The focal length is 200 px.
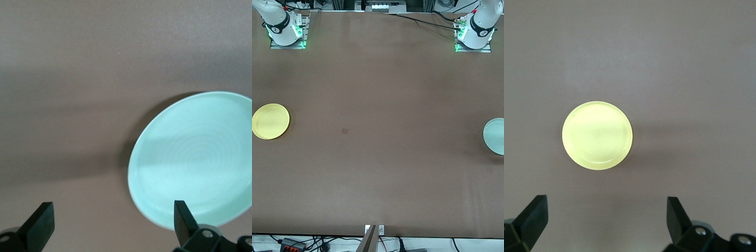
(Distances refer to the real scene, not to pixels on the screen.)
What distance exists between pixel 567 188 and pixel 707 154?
15.92 inches

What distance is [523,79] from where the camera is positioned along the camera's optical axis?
51.9 centimetres

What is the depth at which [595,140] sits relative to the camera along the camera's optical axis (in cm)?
54.9

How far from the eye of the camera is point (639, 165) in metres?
0.566

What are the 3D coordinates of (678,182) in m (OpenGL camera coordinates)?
(0.136, -0.159, -0.576)

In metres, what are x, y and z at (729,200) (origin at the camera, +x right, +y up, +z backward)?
(0.284, -0.213, -0.588)

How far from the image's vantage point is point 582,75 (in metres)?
0.524

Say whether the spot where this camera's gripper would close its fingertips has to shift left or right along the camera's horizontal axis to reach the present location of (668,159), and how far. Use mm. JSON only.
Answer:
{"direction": "right", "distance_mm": 123}

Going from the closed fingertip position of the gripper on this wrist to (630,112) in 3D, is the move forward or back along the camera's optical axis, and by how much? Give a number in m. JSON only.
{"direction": "forward", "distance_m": 0.380}

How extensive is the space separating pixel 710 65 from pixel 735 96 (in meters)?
0.106

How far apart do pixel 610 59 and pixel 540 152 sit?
31.6cm

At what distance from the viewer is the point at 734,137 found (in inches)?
22.16

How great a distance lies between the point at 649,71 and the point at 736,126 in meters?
0.278

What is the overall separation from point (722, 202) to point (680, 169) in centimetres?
16.0

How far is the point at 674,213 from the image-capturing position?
12.5 centimetres

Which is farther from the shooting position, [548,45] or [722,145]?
[722,145]

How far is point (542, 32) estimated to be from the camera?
1.652 ft

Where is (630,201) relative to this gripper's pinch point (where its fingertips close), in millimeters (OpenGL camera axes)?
(19, -157, -418)

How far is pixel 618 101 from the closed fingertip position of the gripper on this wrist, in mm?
395

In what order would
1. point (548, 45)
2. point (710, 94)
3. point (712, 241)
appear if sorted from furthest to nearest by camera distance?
1. point (710, 94)
2. point (548, 45)
3. point (712, 241)

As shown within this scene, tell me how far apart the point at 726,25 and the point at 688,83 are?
168 millimetres

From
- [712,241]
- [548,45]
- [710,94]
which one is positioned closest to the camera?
[712,241]

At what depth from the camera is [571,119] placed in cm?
53.4

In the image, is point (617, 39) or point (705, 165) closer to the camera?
point (617, 39)

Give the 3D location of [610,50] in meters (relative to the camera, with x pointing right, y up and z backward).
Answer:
(-0.051, 0.192, -0.517)

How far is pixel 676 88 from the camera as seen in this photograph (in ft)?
1.764

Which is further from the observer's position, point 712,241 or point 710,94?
point 710,94
